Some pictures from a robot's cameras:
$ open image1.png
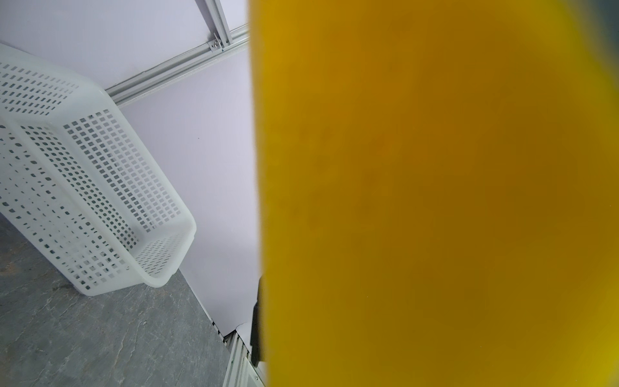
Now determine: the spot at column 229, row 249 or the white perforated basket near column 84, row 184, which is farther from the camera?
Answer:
the spot at column 229, row 249
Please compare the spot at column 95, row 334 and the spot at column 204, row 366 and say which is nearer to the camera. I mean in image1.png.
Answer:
the spot at column 95, row 334
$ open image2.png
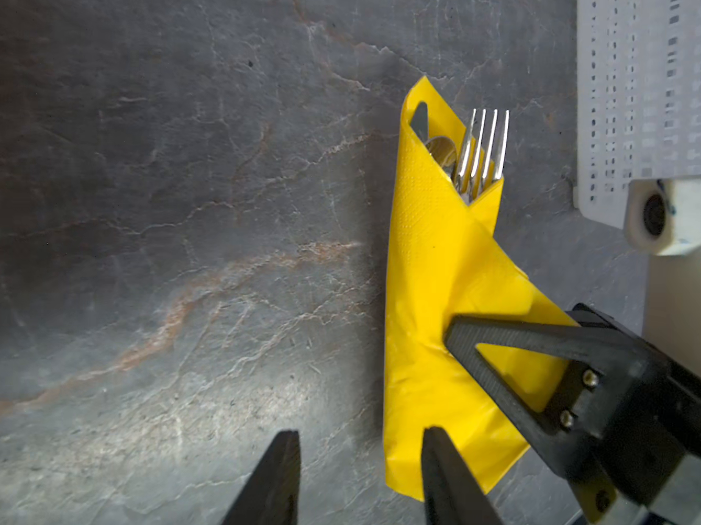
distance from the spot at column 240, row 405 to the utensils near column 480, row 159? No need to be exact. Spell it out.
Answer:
seventeen centimetres
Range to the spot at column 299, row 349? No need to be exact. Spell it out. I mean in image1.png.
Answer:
seven centimetres
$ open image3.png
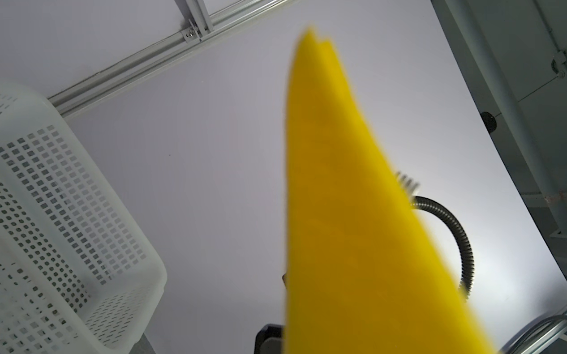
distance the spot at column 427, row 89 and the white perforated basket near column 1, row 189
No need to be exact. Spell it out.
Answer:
eighty-four centimetres
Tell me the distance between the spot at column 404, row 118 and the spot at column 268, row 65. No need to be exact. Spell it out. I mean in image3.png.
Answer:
thirty-five centimetres
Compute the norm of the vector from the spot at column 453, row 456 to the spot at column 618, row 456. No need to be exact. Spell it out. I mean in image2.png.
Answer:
twelve centimetres
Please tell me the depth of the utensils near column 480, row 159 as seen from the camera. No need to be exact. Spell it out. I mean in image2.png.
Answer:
nineteen centimetres
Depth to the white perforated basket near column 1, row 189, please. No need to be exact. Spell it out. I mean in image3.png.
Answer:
fifty centimetres
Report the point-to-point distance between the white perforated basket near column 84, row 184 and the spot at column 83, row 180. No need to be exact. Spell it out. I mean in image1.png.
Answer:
one centimetre
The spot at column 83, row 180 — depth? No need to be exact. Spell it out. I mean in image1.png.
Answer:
forty-two centimetres
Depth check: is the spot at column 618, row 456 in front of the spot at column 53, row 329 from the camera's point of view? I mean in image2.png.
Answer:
no
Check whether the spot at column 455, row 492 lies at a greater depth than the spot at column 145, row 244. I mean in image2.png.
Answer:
no
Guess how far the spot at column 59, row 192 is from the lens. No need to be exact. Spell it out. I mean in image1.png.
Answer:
twenty-seven centimetres
